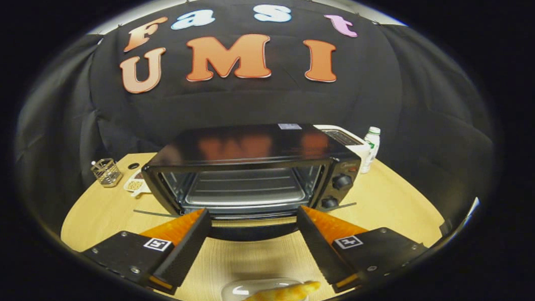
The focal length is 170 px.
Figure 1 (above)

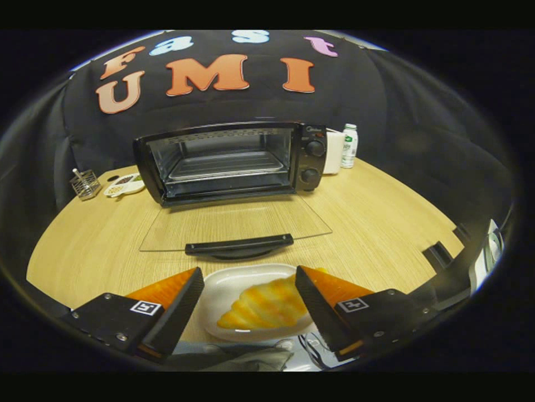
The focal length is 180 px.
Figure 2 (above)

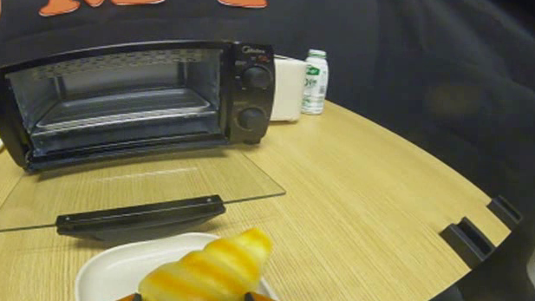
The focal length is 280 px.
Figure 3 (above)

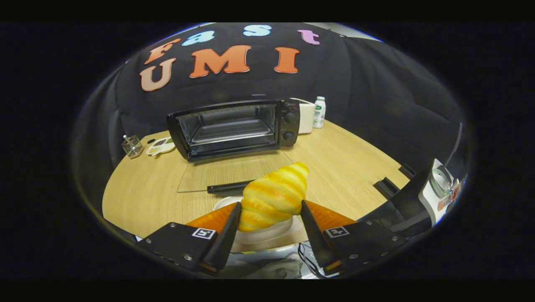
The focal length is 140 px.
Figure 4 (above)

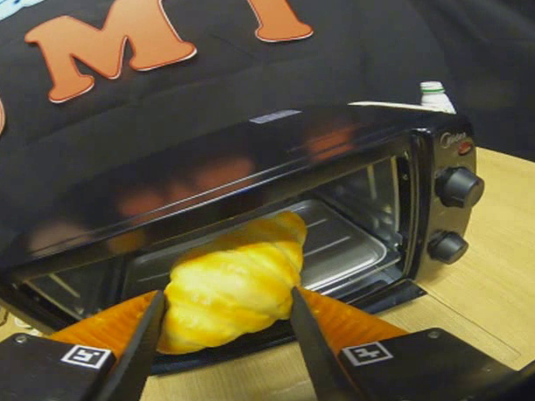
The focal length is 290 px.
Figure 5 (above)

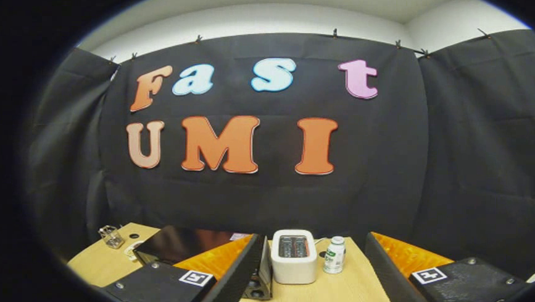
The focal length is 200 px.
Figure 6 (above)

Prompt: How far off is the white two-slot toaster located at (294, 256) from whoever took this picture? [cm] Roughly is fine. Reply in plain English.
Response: From where the picture was taken, the white two-slot toaster located at (294, 256) is about 50cm away.

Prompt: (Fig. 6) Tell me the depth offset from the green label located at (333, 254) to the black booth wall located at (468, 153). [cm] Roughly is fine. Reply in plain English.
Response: The front-to-back separation from the green label located at (333, 254) back to the black booth wall located at (468, 153) is 9cm.

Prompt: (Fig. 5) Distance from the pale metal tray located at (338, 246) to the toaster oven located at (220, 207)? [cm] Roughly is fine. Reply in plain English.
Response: In the real scene, the toaster oven located at (220, 207) and the pale metal tray located at (338, 246) are separated by 14cm, point to point.

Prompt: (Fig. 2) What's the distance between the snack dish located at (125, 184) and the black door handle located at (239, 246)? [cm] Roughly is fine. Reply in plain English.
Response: The segment joining the snack dish located at (125, 184) and the black door handle located at (239, 246) has a length of 52cm.

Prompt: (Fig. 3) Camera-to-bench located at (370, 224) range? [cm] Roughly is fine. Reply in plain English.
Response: The depth of the bench located at (370, 224) is 29cm.

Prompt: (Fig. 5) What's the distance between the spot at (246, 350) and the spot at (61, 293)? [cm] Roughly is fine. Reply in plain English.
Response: The distance from the spot at (246, 350) to the spot at (61, 293) is 16cm.

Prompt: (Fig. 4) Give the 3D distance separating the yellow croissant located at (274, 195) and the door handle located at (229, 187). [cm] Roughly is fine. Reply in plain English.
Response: The yellow croissant located at (274, 195) and the door handle located at (229, 187) sit about 15cm from each other.

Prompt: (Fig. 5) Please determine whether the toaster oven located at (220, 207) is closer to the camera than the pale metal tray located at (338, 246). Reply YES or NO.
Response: YES

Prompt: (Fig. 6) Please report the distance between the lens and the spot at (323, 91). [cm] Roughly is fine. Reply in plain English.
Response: From the lens, the spot at (323, 91) is about 91cm away.

